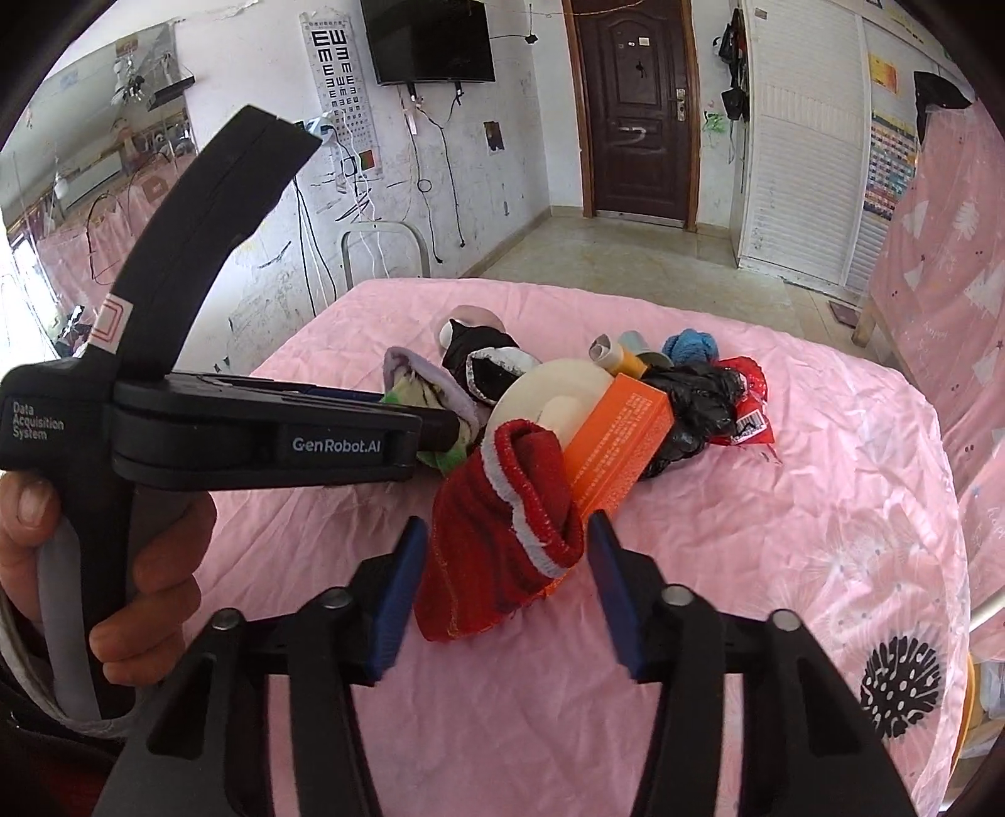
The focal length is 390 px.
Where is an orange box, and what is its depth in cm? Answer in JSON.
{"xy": [622, 432], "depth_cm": 13.8}
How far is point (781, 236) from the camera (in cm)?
166.5
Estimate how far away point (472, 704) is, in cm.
11.6
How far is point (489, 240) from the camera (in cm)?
207.0
